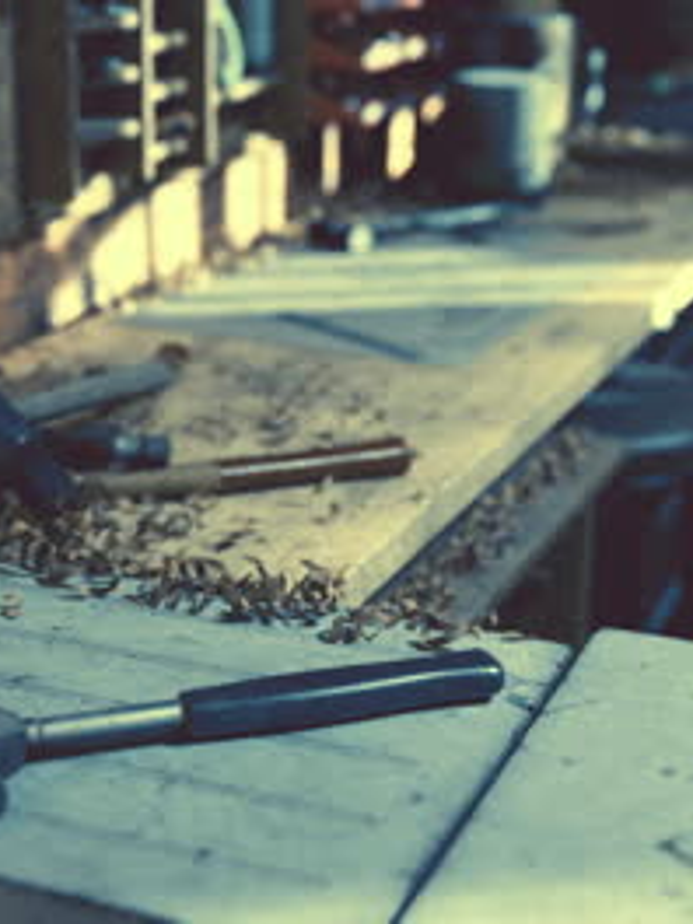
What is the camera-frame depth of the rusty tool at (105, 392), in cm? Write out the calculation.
Edges: (21, 413), (176, 369)
Actual span parallel to the image plane ≈ 24.4 cm
Span in pixels = √((176 − 21)² + (413 − 369)²) = 161 px
Focal length ≈ 1650 px
Depth = focal length × actual span ÷ span in pixels = 1650 × 24.4 ÷ 161 = 250.1 cm
